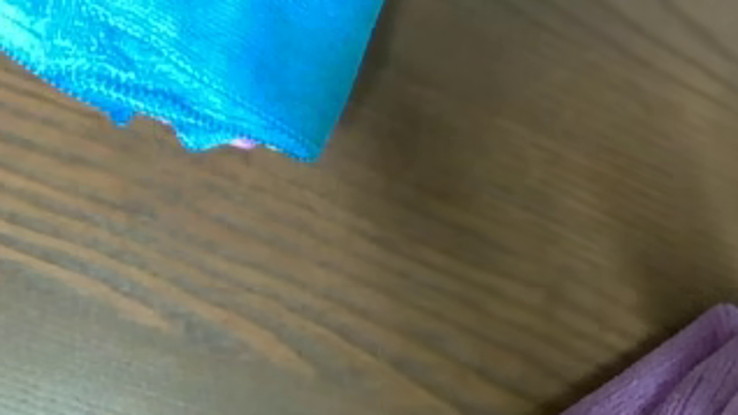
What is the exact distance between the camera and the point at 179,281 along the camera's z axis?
321 mm

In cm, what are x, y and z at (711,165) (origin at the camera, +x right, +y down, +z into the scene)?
(17.5, -2.1, 38.3)

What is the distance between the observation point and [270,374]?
0.323 metres

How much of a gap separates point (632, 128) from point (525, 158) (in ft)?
0.198

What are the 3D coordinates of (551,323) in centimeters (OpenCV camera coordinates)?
(8.6, 5.5, 35.3)

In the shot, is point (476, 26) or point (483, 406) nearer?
point (483, 406)

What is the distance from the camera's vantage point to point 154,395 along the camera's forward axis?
313 mm

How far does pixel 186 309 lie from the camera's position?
0.320 metres

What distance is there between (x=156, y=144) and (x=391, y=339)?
0.436 ft

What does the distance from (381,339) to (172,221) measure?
0.343 ft

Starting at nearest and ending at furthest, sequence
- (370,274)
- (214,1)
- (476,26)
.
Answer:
(214,1) → (370,274) → (476,26)

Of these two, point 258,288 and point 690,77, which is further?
point 690,77

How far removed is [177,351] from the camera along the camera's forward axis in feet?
1.040

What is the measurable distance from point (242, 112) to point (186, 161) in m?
0.082

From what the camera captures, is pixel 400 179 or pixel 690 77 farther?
pixel 690 77

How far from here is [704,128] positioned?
1.262 feet

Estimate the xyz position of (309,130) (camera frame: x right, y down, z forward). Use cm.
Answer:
(-2.1, -2.7, 27.1)

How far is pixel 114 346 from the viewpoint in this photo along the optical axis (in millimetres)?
312

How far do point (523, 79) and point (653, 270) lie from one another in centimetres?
11.3

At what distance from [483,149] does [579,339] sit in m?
0.101

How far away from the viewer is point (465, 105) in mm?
360

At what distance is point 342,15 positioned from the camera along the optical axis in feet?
0.908

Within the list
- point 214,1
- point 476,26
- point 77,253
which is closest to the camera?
point 214,1
